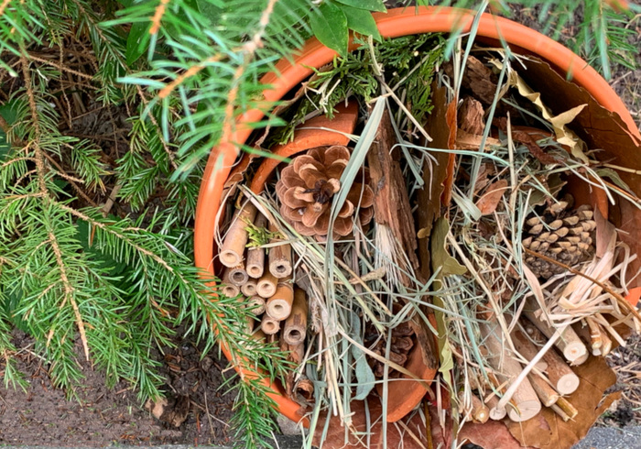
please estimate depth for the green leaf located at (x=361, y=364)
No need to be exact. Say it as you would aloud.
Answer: Forty-eight centimetres
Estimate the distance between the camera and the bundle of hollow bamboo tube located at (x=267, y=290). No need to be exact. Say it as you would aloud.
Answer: Forty-six centimetres
